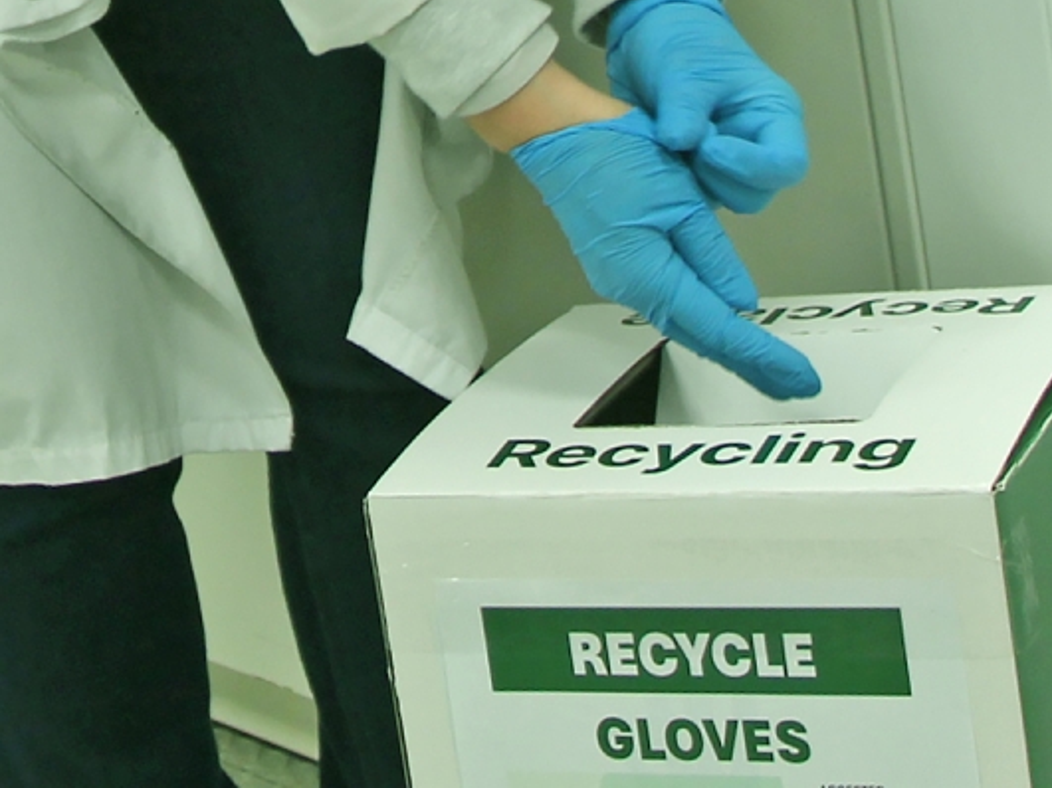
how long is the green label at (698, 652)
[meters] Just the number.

0.208

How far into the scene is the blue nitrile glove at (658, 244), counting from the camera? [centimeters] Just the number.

120.8

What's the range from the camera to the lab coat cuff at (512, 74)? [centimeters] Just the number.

120.9

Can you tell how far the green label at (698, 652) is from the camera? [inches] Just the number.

43.8

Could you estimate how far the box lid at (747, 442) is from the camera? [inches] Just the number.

44.7

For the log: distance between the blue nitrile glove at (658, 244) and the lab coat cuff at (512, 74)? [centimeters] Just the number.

12.2

